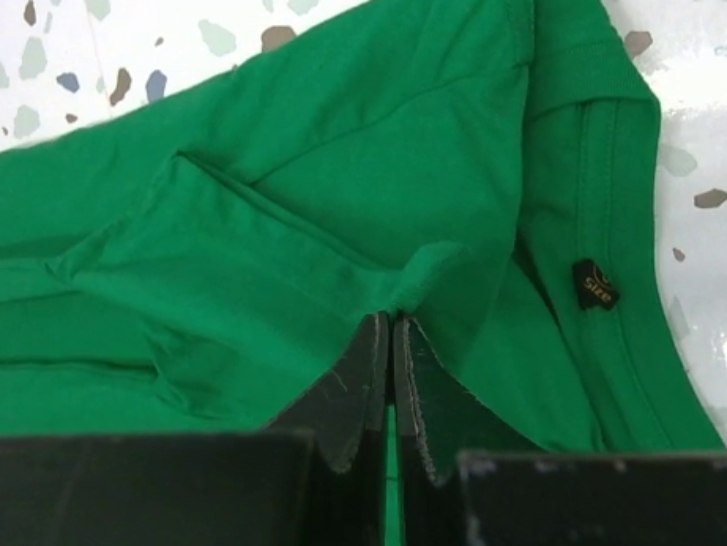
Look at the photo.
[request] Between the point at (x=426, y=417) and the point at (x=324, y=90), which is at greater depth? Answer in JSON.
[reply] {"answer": "point at (x=324, y=90)"}
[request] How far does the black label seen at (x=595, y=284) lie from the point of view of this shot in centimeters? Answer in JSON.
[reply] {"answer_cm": 21.3}
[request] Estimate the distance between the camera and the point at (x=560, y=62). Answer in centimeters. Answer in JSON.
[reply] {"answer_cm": 20.5}
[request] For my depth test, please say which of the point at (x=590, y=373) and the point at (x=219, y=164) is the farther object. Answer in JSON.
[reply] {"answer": "point at (x=219, y=164)"}
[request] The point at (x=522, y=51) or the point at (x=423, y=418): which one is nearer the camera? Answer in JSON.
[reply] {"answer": "point at (x=423, y=418)"}
